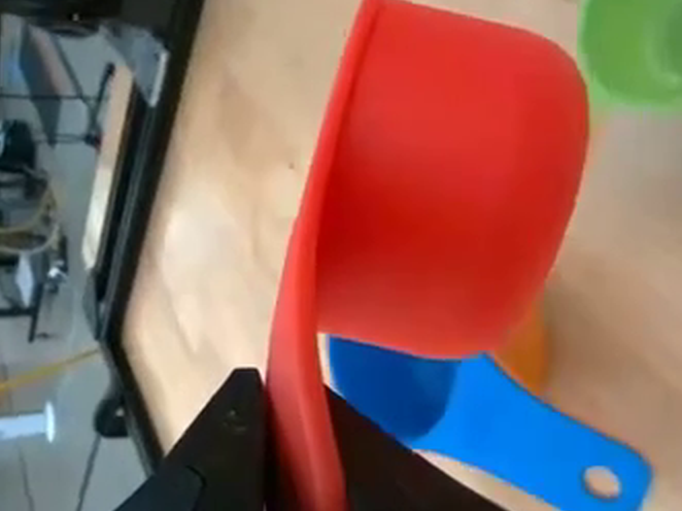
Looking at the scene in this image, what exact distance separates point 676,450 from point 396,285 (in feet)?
0.562

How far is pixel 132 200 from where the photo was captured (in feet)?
2.062

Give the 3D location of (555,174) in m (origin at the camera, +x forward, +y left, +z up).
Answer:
(0.123, -0.036, 0.014)

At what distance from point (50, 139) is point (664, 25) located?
4.648 meters

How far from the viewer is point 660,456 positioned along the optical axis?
9.87 inches

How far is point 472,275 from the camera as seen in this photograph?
0.123 metres

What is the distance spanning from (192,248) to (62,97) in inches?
153.16

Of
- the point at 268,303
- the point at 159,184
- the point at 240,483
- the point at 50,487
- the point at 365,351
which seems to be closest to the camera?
the point at 240,483

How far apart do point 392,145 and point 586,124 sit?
3.7 centimetres

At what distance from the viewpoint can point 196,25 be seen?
54.5 centimetres

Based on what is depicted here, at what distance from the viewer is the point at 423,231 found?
0.119 metres

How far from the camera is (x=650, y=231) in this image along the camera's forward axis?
9.99 inches

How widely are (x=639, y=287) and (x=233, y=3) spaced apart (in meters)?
0.361

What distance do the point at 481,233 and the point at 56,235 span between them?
452.6 centimetres

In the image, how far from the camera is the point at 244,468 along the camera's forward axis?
0.068 m

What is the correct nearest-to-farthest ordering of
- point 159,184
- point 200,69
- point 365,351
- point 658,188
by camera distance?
point 658,188, point 365,351, point 200,69, point 159,184

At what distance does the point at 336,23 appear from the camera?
15.61 inches

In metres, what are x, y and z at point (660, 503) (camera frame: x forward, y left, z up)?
(0.251, -0.109, -0.087)

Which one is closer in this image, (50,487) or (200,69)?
(200,69)

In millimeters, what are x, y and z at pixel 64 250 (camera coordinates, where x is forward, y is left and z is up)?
(4154, 1807, 38)

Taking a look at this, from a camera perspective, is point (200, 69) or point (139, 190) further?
point (139, 190)

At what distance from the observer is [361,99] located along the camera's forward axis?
0.117m
